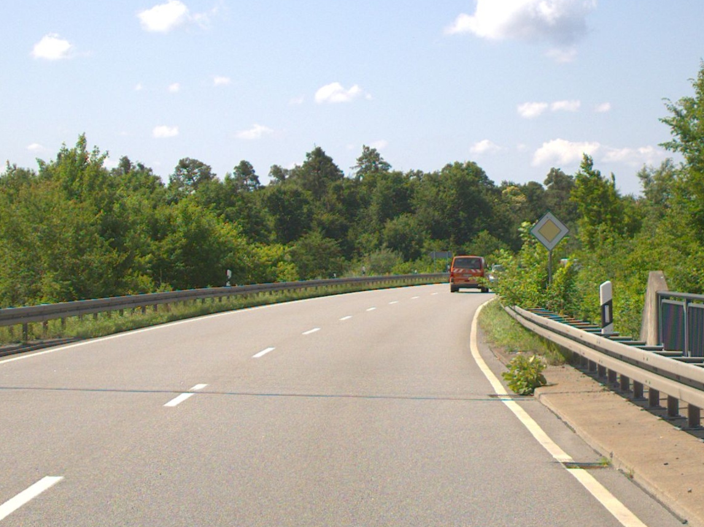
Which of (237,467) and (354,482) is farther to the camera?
(237,467)

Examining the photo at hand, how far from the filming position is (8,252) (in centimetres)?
6340

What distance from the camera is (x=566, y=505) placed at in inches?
536

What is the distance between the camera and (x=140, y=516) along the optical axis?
1273cm

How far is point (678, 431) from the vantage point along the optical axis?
18.5 meters

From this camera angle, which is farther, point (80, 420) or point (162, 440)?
point (80, 420)

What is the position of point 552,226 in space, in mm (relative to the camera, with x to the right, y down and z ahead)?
(3936, -722, 41282)

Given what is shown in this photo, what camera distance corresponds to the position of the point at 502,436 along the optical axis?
1908 centimetres

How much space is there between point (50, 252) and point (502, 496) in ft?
164

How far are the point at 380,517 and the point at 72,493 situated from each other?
2.47m

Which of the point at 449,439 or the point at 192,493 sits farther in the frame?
the point at 449,439

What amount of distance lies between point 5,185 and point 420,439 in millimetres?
50952

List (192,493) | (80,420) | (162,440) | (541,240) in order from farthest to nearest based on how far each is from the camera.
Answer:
(541,240)
(80,420)
(162,440)
(192,493)

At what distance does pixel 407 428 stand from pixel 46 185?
1945 inches

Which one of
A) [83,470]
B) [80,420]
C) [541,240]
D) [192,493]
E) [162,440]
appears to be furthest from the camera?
[541,240]

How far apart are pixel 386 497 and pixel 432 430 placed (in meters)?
5.71

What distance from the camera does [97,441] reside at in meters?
18.2

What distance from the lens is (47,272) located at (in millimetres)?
61694

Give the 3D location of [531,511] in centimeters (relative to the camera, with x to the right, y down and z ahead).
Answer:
(113, 156, 1325)

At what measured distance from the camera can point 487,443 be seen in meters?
18.3

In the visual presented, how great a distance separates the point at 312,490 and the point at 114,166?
204ft

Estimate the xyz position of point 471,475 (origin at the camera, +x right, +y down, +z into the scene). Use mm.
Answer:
(883, 1559, 15572)

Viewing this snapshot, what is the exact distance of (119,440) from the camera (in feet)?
59.8
